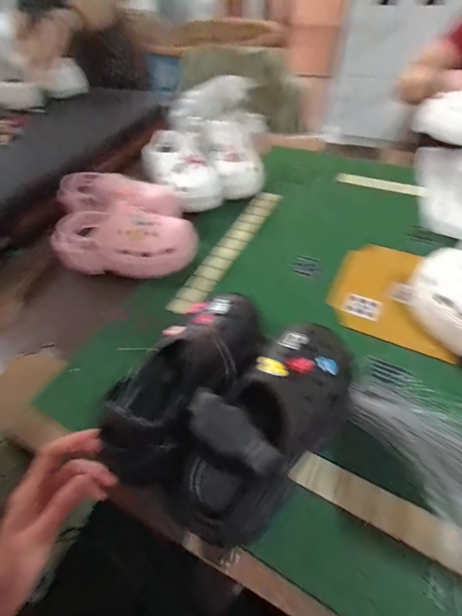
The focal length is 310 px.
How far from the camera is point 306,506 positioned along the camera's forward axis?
13.07 inches

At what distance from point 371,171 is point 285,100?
70.6cm

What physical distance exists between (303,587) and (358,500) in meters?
0.10

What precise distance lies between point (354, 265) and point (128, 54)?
145.9cm

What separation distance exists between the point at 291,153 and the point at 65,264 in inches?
21.31

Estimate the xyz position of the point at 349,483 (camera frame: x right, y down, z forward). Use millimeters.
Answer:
(135, 201, 362)

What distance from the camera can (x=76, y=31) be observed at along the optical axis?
3.297 ft

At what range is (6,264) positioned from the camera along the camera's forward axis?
65.5cm

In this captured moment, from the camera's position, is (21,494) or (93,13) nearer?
(21,494)

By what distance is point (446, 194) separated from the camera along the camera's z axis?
2.218 feet

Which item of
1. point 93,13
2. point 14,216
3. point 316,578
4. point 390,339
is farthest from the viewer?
point 93,13

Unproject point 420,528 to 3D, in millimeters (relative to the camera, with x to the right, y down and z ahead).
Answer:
(198, 231, 332)

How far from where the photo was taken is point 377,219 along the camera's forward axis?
723 millimetres

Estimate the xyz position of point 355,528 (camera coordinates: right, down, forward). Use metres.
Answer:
(0.130, 0.231, 0.329)

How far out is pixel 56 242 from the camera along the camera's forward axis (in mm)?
591

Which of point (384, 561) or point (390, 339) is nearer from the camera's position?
point (384, 561)

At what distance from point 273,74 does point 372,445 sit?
1.30 meters

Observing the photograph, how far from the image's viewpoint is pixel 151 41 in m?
1.50

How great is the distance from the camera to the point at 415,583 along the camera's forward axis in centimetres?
30.1

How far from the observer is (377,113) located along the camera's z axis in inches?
90.93

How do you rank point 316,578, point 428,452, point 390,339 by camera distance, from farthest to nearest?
point 390,339, point 428,452, point 316,578

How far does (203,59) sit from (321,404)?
1624 millimetres

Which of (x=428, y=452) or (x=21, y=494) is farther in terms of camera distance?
(x=428, y=452)
